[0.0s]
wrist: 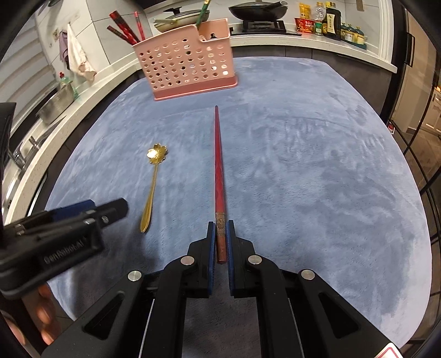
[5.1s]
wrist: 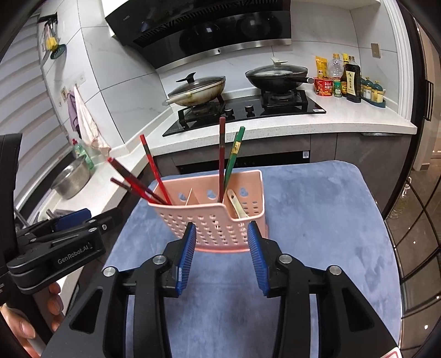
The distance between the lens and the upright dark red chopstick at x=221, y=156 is 22.8 cm.
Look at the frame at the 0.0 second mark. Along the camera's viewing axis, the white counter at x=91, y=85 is 61.7 cm out.
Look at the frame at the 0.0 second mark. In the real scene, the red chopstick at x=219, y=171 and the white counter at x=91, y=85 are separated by 101.0 cm, point to point.
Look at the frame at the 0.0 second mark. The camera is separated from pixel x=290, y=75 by 29.9 cm.
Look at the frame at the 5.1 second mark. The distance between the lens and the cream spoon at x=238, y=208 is 29.7 cm.
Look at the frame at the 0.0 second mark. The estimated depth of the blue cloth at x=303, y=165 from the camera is 16.7 cm.
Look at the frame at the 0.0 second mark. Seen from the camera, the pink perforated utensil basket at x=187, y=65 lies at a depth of 25.5 cm.
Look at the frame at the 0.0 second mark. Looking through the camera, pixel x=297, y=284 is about 6.2 cm away.
